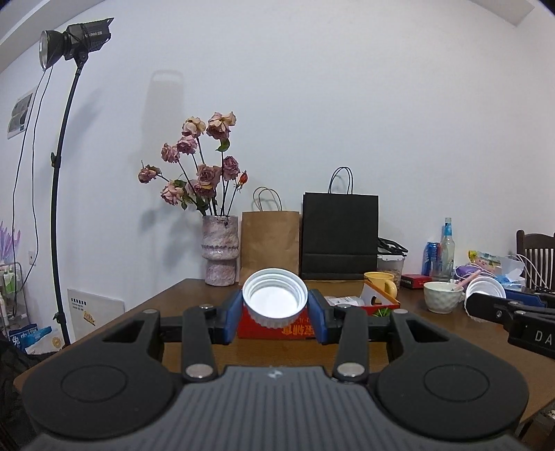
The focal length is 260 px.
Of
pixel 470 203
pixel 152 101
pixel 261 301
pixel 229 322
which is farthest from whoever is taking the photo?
pixel 152 101

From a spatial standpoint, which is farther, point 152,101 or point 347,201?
point 152,101

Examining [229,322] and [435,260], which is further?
[435,260]

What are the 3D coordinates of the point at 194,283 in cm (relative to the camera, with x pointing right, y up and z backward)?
(-29.1, -18.6, -87.6)

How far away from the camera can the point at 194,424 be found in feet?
0.13

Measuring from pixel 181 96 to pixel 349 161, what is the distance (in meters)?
0.76

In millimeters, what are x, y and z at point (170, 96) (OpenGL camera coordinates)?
(-469, 595, -966)

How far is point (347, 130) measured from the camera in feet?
3.03

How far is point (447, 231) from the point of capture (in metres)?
0.87

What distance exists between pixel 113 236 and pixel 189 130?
0.64m

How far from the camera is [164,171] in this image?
0.97m

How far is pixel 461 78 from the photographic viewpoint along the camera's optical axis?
870mm

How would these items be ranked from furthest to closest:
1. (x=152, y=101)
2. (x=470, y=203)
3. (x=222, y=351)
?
1. (x=152, y=101)
2. (x=470, y=203)
3. (x=222, y=351)

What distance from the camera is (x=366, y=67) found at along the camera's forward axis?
35.69 inches

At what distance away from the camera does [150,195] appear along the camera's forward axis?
987mm

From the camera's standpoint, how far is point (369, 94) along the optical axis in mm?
912

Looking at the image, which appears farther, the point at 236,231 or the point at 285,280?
the point at 236,231

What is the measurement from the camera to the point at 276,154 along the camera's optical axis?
94.6 cm

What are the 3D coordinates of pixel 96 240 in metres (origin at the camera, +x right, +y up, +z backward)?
(-0.853, -0.041, -1.013)

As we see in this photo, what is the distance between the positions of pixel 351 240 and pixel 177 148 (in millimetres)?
621

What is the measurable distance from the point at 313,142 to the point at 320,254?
0.43 m

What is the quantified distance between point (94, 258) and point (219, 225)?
0.72m

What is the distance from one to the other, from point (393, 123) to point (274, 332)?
90.8 centimetres
